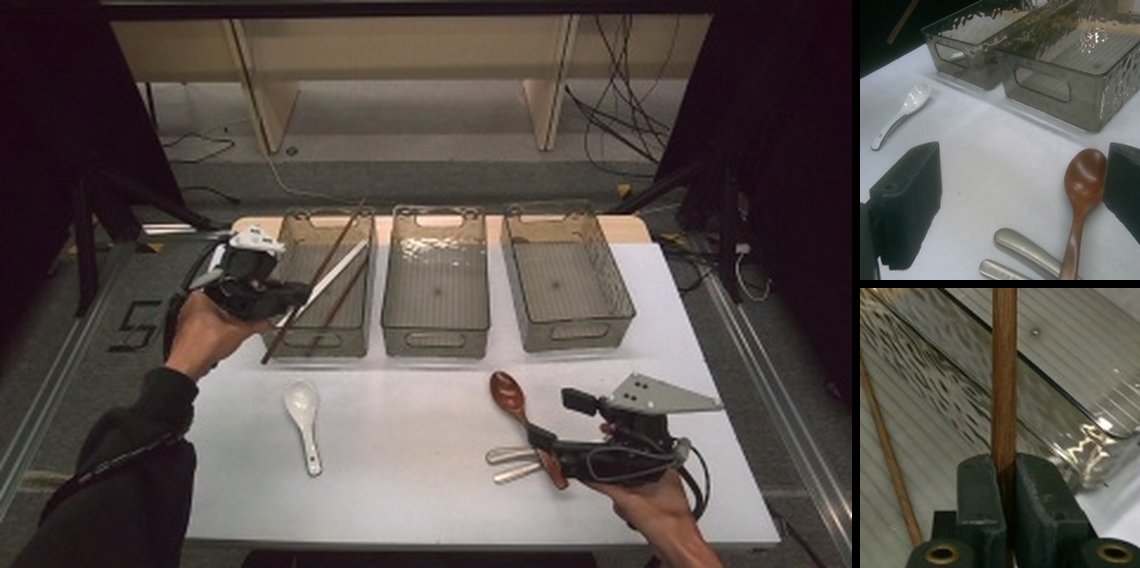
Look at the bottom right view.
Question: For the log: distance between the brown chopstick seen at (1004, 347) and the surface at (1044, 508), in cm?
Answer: Straight line: 3.5 cm.

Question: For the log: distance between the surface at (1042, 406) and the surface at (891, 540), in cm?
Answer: Straight line: 12.5 cm.

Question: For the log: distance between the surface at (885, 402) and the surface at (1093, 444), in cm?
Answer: Straight line: 16.1 cm.

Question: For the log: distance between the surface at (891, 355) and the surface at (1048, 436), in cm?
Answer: Straight line: 13.5 cm.

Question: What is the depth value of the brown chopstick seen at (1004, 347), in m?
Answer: It's 0.089 m away.

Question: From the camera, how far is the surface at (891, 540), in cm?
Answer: The surface at (891, 540) sits about 25.1 cm away.

